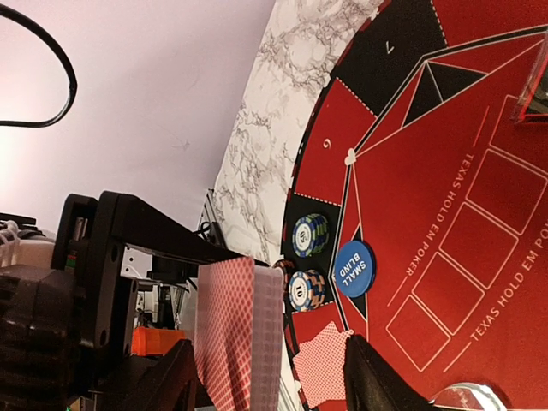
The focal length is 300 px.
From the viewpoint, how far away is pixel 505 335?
0.117 m

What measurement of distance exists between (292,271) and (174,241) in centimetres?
21.4

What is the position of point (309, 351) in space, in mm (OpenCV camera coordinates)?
(44, 152, 276)

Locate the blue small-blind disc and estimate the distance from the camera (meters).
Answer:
[353,268], 0.239 meters

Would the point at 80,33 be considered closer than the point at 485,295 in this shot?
No

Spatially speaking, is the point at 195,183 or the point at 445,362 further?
the point at 195,183

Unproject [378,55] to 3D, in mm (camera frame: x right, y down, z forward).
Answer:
(104, -139, 241)

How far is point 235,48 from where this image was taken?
1.831ft

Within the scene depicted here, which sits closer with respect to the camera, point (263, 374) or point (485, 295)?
point (263, 374)

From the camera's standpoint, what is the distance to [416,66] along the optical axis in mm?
200

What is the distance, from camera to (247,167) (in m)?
0.503

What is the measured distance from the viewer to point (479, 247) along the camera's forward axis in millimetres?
144

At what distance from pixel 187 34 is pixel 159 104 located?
159 mm

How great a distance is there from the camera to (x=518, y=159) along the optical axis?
0.126 metres

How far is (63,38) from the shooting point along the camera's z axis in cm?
42.9

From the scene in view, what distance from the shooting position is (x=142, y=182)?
2.194 ft

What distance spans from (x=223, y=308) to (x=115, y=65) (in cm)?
58.3

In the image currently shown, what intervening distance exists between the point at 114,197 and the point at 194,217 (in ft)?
2.183
